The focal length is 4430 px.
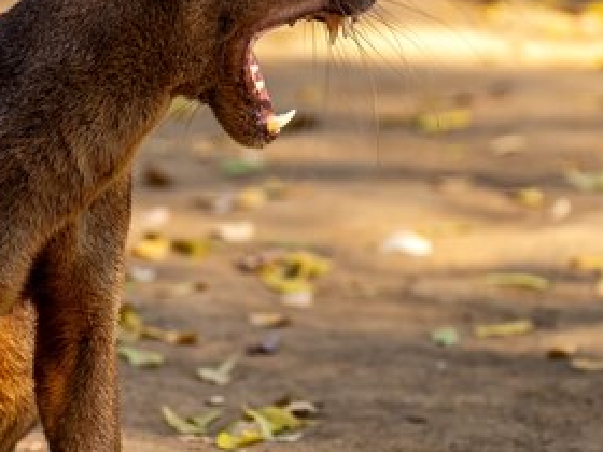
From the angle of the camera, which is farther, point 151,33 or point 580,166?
point 580,166

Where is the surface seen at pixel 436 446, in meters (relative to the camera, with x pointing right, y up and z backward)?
(0.41, -0.67, -13.43)

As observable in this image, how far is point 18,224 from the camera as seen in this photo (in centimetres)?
1027

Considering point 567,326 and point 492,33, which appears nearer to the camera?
point 567,326

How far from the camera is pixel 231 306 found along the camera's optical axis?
16.5 metres

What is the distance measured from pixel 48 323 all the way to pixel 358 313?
5.68 metres

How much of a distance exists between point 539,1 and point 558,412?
11.8 m

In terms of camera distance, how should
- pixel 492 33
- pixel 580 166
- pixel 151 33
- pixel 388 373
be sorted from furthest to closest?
pixel 492 33, pixel 580 166, pixel 388 373, pixel 151 33

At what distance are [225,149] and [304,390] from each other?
6817 millimetres

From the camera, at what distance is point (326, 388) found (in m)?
14.7

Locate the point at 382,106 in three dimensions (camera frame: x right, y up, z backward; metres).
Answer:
(0.41, 0.61, -22.52)

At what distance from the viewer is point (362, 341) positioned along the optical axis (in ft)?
51.8

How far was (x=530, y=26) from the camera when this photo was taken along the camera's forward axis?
24.7 metres

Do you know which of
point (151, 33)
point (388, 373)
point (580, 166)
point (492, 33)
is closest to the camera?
point (151, 33)

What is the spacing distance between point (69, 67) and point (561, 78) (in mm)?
12285

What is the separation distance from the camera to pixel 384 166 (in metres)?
20.3

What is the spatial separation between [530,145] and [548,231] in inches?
95.4

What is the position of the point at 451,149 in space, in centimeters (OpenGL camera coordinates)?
(70, 36, -2065)

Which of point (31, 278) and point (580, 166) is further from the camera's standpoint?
point (580, 166)

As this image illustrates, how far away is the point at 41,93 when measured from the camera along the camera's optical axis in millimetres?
10276

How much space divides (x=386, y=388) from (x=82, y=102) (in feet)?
15.1

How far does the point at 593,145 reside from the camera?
2010 cm

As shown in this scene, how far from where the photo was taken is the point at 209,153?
69.6 feet
